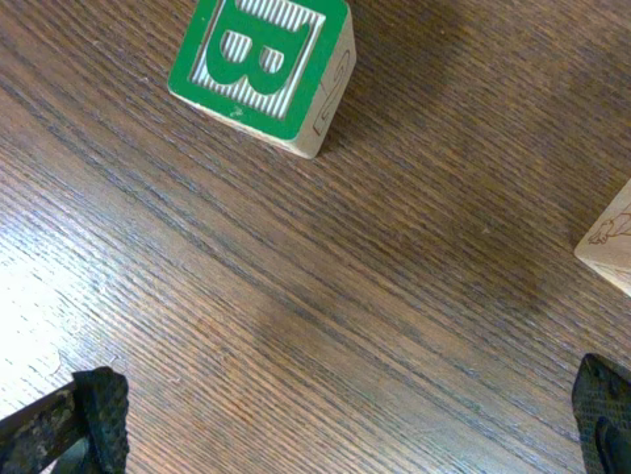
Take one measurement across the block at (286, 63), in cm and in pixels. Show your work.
True size ≈ 4.0 cm
Edges: (191, 23), (345, 88)
Size in the image = sqrt((345 - 191)^2 + (88 - 23)^2) = 167 px
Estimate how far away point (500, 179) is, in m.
0.117
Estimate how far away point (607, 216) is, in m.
0.111
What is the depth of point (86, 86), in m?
0.126
